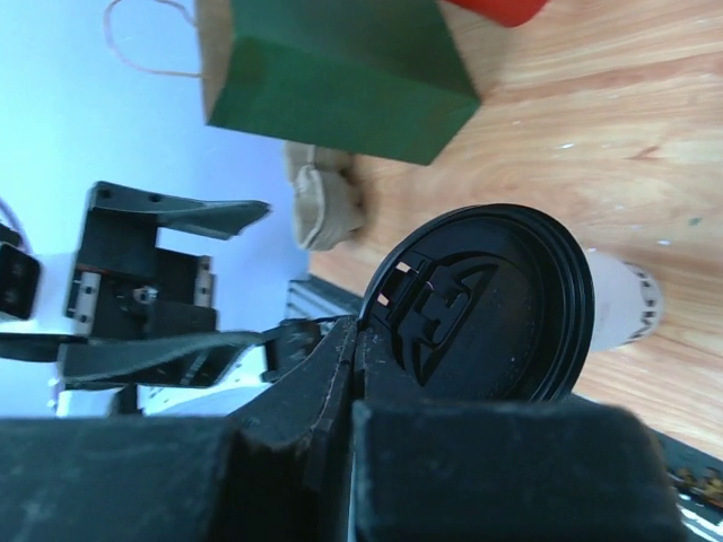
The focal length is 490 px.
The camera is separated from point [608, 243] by 38.9cm.
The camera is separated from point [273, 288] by 96.0cm.
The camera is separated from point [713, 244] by 32.1cm.
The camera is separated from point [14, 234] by 31.5cm.
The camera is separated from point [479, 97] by 52.7cm.
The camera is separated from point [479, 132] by 52.5cm.
